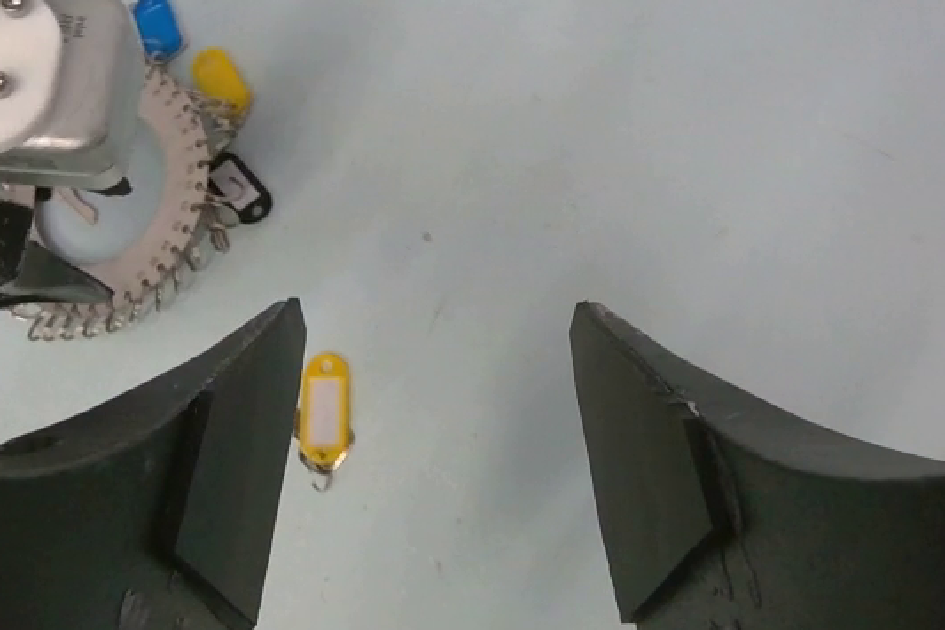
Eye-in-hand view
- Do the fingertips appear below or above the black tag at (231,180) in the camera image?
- The fingertips appear below the black tag at (231,180) in the camera image.
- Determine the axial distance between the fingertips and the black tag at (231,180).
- Still 172 mm.
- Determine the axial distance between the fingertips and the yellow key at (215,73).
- Still 234 mm.
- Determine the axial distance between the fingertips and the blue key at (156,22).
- Still 271 mm.
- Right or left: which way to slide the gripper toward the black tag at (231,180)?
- Looks like left.
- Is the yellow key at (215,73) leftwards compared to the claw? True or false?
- true
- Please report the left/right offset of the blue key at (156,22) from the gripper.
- Roughly 165 mm left.
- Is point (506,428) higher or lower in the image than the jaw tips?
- In the image, point (506,428) appears lower than the jaw tips.
